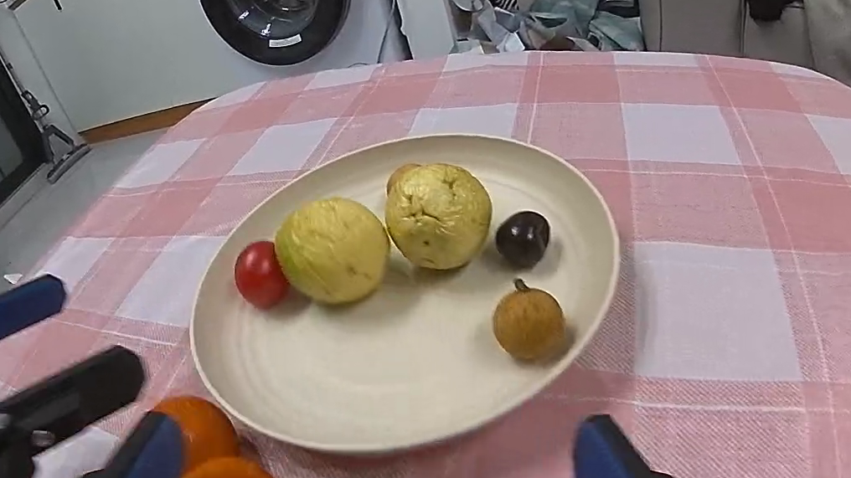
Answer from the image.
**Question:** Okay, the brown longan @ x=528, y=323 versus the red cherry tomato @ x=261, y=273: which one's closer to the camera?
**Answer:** brown longan

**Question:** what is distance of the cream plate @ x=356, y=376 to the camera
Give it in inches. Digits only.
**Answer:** 8.3

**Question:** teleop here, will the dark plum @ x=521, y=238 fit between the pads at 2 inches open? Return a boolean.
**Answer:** True

